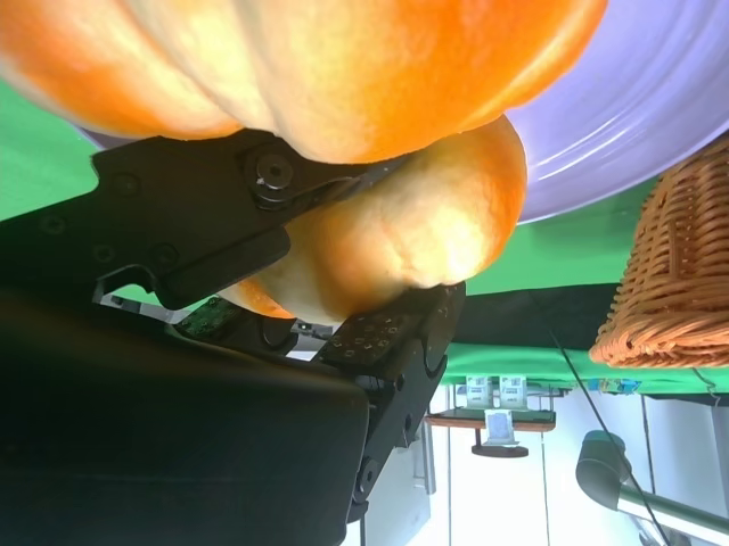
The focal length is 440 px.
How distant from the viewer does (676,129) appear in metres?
0.141

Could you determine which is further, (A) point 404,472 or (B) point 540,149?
(A) point 404,472

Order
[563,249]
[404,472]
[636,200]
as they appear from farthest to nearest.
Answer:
[404,472], [563,249], [636,200]

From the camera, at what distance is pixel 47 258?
0.063 meters

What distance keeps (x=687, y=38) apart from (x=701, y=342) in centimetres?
9.1

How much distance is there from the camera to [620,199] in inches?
9.46

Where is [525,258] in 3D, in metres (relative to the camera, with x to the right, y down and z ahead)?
(0.124, -0.010, 0.352)

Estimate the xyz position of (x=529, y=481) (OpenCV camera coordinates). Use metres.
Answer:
(0.643, 0.848, 1.772)

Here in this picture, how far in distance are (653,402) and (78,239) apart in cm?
193.5

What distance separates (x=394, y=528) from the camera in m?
1.150

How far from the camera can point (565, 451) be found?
1.745 metres

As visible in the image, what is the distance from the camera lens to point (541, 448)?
178.0 cm

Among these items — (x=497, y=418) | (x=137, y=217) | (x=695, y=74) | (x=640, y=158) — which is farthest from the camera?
(x=497, y=418)

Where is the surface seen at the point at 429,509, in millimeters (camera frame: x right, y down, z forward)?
(199, 782, 1448)

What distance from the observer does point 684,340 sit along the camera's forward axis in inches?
5.58

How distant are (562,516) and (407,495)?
33.30 inches

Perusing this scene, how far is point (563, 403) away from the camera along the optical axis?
177.5cm

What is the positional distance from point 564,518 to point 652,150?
6.371 ft

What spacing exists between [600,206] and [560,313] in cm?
51.5

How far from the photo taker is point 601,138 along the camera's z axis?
6.33 inches

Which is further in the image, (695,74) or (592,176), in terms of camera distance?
(592,176)

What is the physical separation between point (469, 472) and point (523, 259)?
5.453ft

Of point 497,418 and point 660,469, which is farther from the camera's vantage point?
point 660,469
